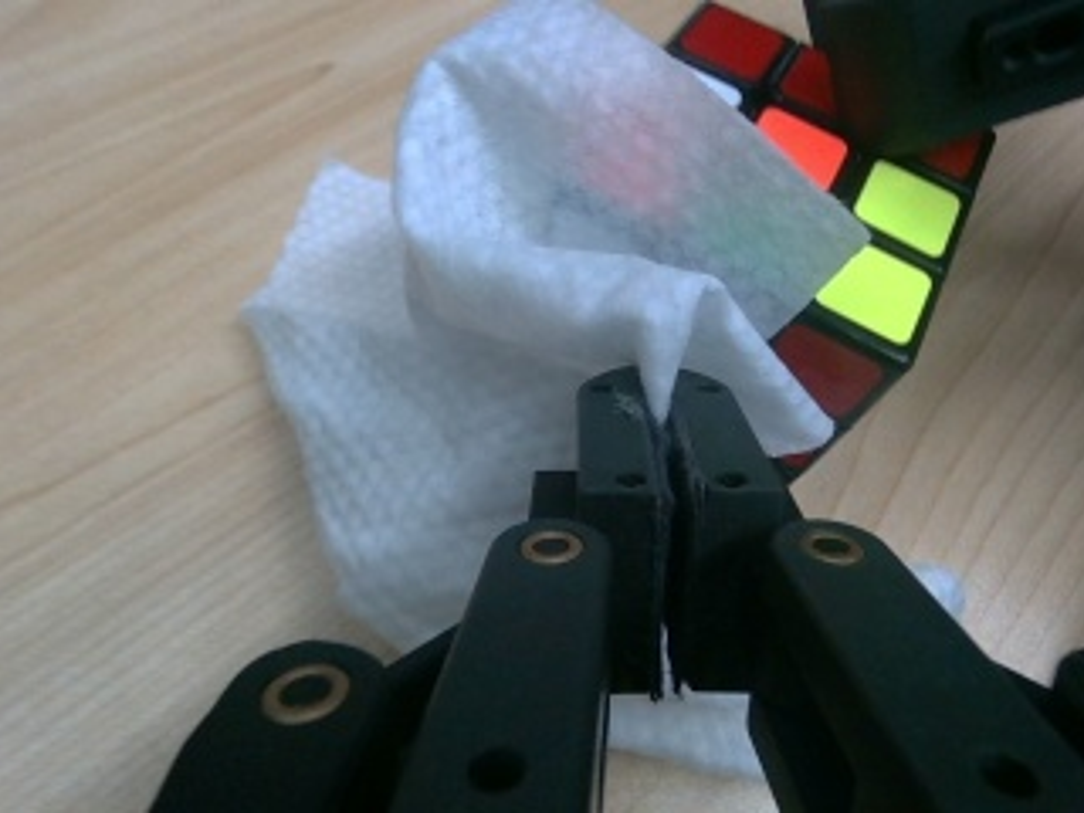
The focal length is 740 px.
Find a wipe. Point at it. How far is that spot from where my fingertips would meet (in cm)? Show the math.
Where the fingertips would meet: pixel (641, 456), depth ≈ 11.4 cm
Wipe: pixel (635, 188), depth ≈ 11.5 cm
Forward = object depth - fingertip depth = 11.5 - 11.4 = 0.1 cm
Right of the fingertips ≈ -0.1 cm
Down from the fingertips ≈ -4.2 cm
Distance = sqrt(forward^2 + right^2 + down^2) = sqrt(0.1^2 + (-0.1)^2 + (-4.2)^2) = 4.2 cm
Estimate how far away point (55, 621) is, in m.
0.122
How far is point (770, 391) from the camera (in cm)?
10.2
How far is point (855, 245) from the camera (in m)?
0.106
